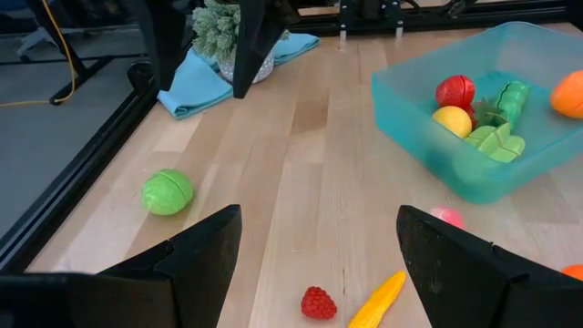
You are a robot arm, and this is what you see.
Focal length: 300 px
Operator: Would the green leaf located at (503, 146) sit on the right once the photo is rotated through 180 degrees?
Options: yes | no
Robot: no
Operator: If the photo were flipped upside down, which of the red strawberry located at (319, 306) or the small orange toy fruit located at (567, 92) would end up nearer the bottom edge?
Options: the small orange toy fruit | the red strawberry
Robot: the small orange toy fruit
Operator: Using top-left origin pixel coordinates, which of the green leaf located at (503, 146) or the small orange toy fruit located at (567, 92) has the minimum vertical coordinate?
Options: the small orange toy fruit | the green leaf
Robot: the small orange toy fruit
Operator: To carry something from the red strawberry located at (319, 306) over to the green leaf located at (503, 146), which direction in the camera image does the arm travel, right or left?
Options: left | right
Robot: right
Operator: If the image is turned a quarter turn clockwise, does the small orange toy fruit located at (567, 92) end up lower or higher than the red strawberry located at (319, 306)?
Options: lower | higher
Robot: lower
Operator: If the gripper is at the image centre, which way, right or left, must it move in the image to reach the small orange toy fruit located at (567, 92)?
Options: right | left
Robot: right
